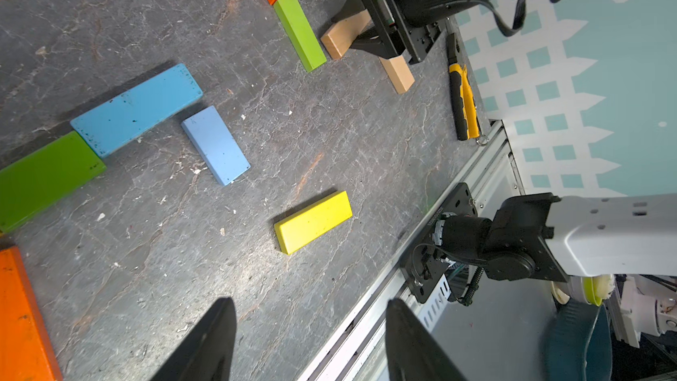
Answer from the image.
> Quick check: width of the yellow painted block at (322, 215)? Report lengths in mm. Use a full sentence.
The yellow painted block at (322, 215) is approximately 31 millimetres in width.
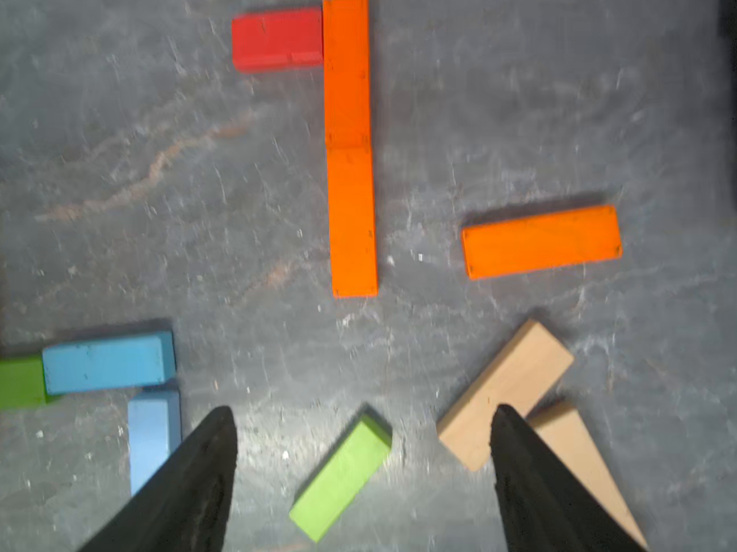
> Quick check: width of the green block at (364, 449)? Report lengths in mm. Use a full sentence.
The green block at (364, 449) is approximately 27 millimetres in width.
